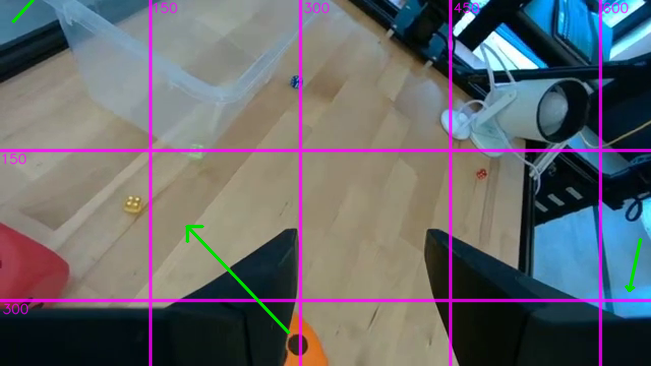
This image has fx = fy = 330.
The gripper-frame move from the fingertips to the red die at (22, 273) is 218 millimeters to the left, 77 millimeters down and 91 millimeters forward.
